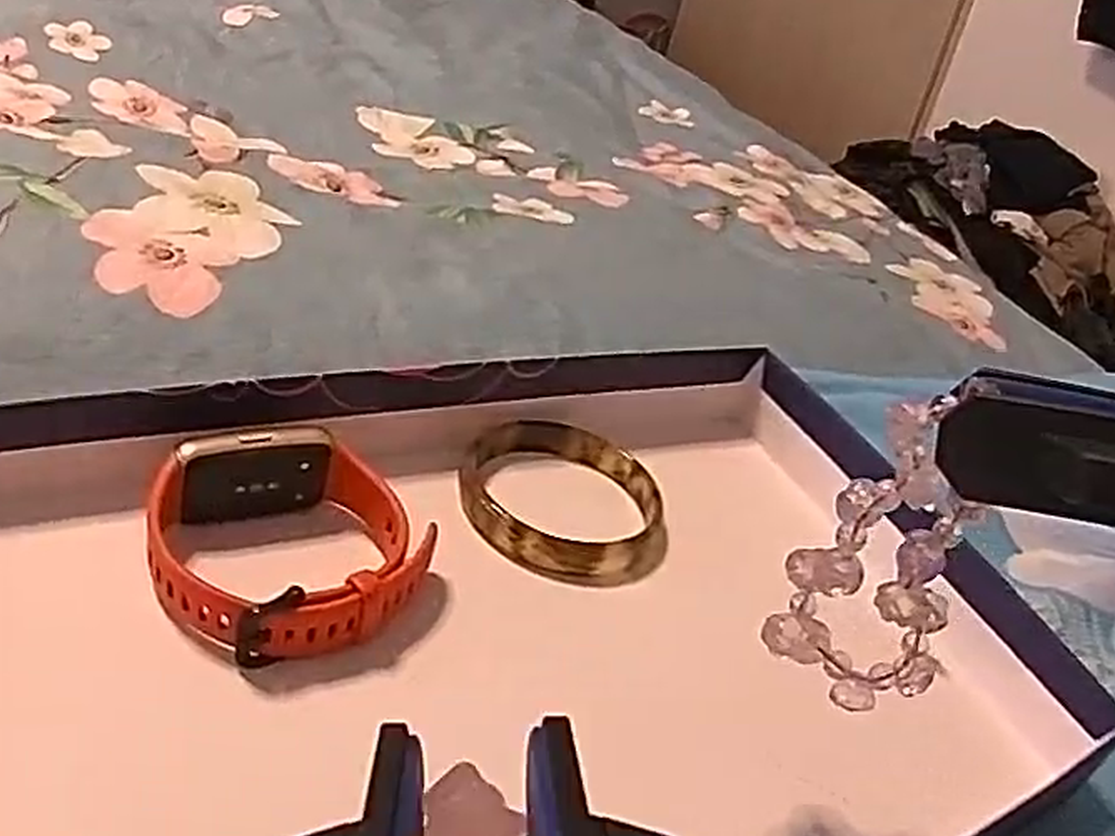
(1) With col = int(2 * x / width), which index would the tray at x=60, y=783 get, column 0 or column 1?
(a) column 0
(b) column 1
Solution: a
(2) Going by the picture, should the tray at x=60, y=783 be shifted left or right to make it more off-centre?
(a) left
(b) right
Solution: a
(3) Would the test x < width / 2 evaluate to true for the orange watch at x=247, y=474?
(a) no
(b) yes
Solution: b
